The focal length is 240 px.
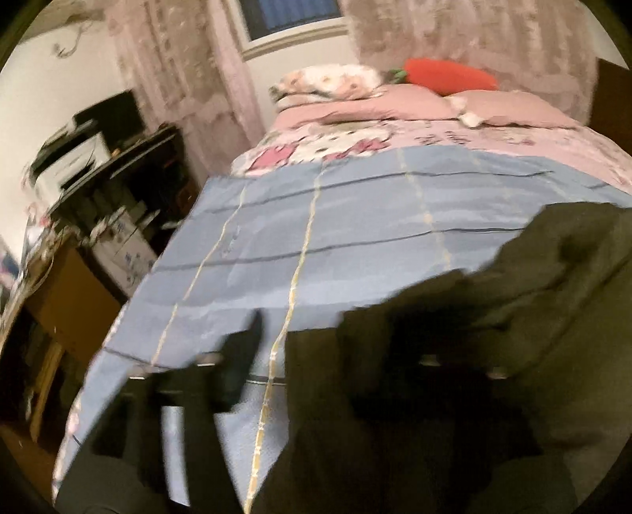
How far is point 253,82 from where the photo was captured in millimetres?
1015

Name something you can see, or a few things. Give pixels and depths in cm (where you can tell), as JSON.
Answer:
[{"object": "blue checked blanket", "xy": [356, 222], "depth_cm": 30.9}, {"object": "printer", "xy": [71, 162]}, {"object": "large dark olive jacket", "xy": [493, 316]}]

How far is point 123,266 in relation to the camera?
0.880m

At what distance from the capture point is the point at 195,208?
0.479 metres

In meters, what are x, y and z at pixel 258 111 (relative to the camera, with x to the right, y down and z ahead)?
(-0.303, -0.740, 1.115)

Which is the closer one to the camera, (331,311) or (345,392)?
(345,392)

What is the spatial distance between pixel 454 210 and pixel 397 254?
4.56 inches

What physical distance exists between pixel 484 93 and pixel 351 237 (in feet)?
2.937

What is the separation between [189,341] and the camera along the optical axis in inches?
8.72

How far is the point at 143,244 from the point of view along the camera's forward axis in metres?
1.015

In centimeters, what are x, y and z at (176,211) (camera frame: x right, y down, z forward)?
(-86.1, -24.6, 131.0)

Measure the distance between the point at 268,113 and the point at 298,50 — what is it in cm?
38.2

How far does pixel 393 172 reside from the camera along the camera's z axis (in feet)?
1.249

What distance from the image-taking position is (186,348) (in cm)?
21.5

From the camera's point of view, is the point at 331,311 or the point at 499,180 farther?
the point at 499,180

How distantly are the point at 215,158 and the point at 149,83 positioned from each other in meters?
0.744

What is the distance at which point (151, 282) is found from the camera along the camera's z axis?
1.066 feet

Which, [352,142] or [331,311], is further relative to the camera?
[352,142]
